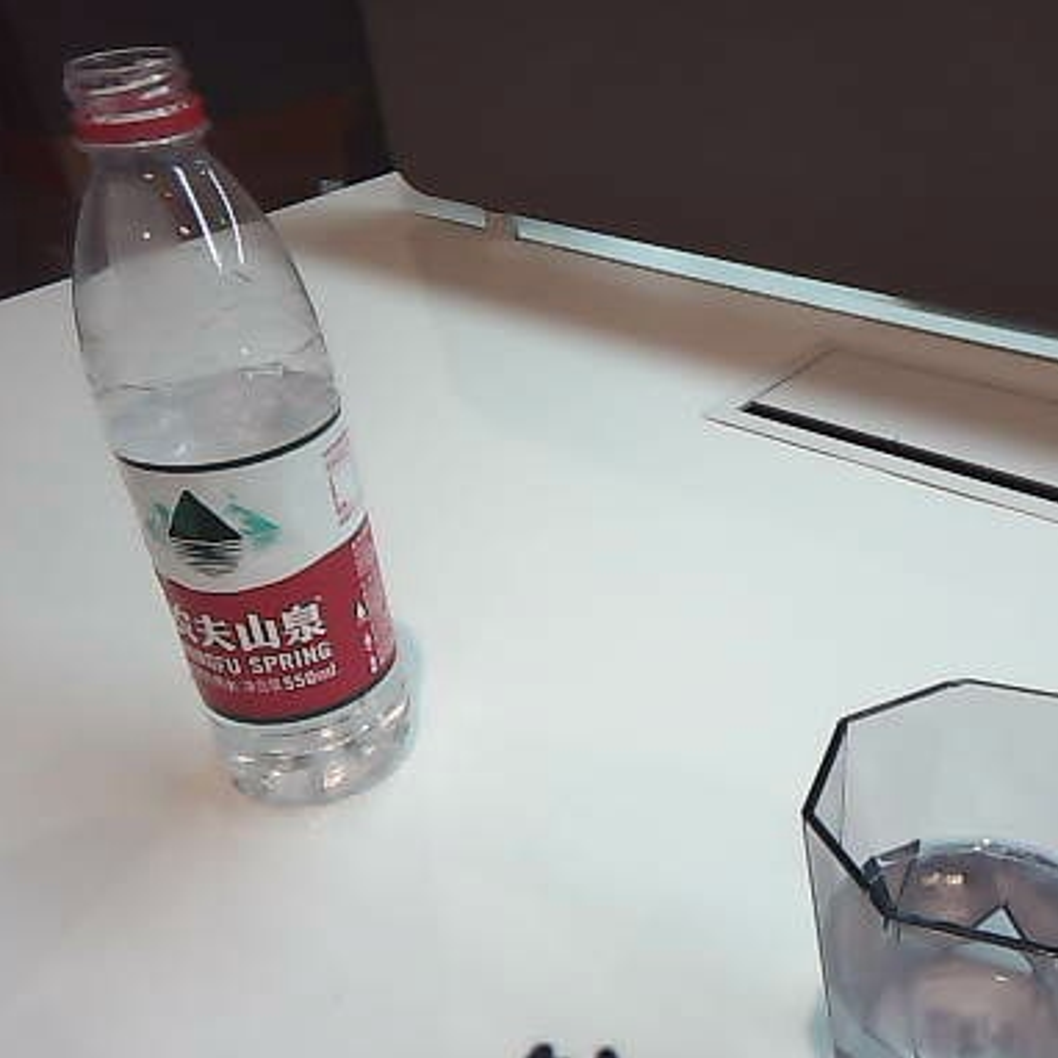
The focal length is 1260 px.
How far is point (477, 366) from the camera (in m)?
0.718
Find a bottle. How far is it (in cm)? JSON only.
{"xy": [198, 325], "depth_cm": 33.2}
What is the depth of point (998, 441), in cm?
61.7
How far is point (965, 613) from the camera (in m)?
0.499
